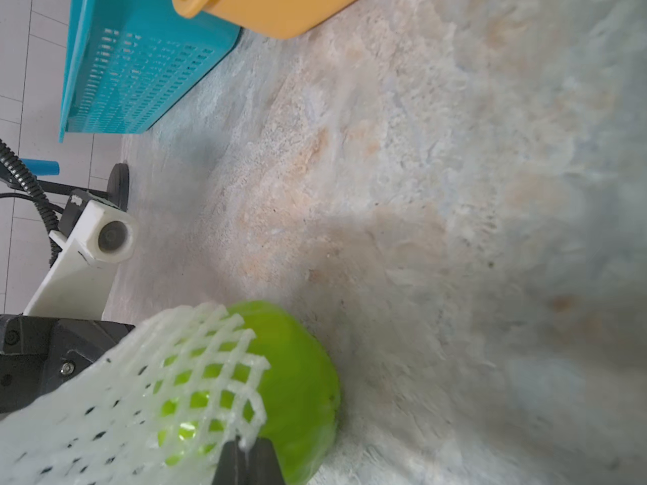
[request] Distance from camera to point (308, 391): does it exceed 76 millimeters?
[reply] yes
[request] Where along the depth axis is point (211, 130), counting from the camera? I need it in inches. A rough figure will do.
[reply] about 11 inches
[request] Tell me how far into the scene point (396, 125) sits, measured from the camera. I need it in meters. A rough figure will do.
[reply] about 0.15 meters
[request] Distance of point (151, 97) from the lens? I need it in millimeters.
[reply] about 316 millimeters
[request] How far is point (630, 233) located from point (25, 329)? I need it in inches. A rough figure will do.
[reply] about 11 inches
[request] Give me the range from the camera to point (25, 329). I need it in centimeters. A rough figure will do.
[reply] about 17 centimeters
